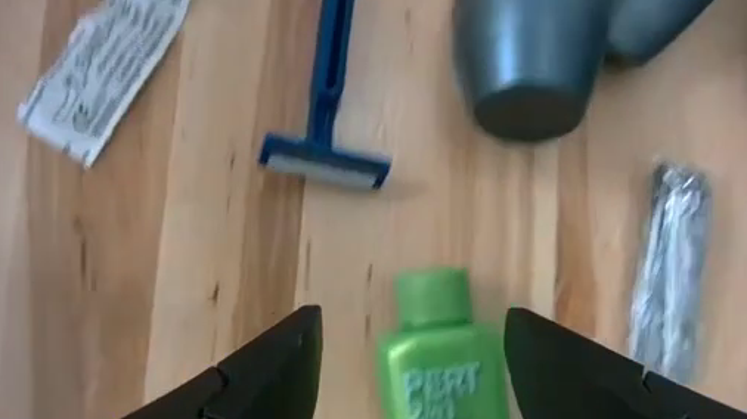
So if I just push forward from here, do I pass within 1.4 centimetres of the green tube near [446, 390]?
no
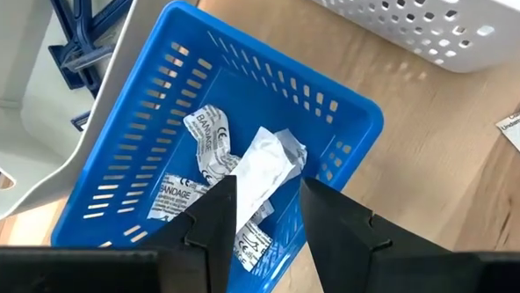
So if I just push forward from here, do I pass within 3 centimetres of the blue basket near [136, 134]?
no
